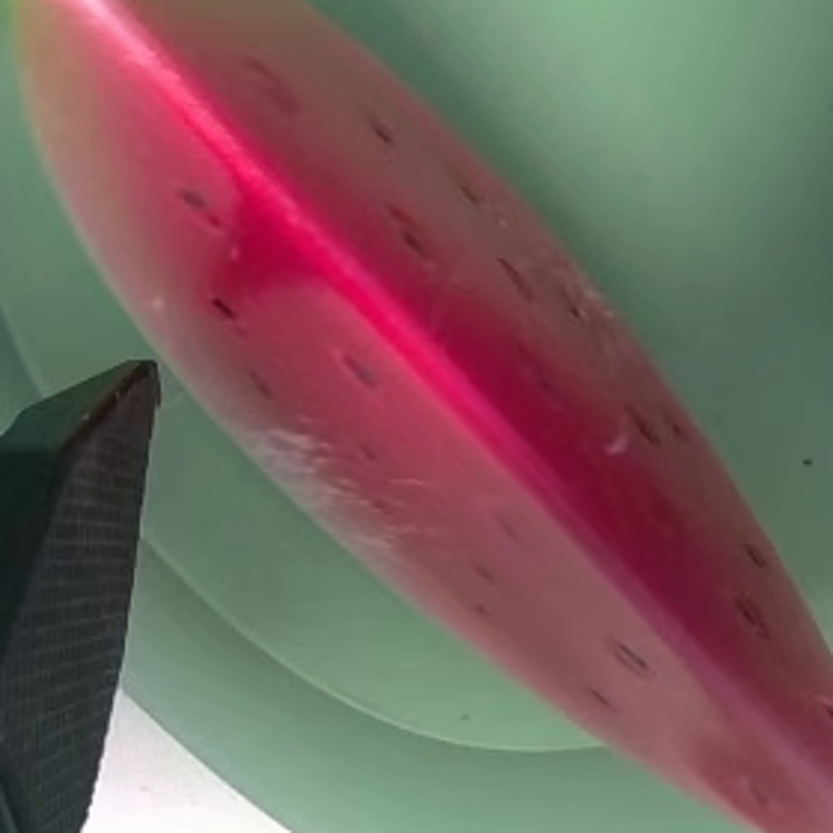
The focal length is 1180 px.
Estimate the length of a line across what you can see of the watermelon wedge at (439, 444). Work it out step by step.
Real span ≈ 3.8 cm
Edges: (344, 540), (594, 290)
Apparent span = sqrt((594 - 344)^2 + (540 - 290)^2) = 354 px
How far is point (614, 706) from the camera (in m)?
0.117
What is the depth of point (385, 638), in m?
0.174
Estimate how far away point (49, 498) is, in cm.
9.6
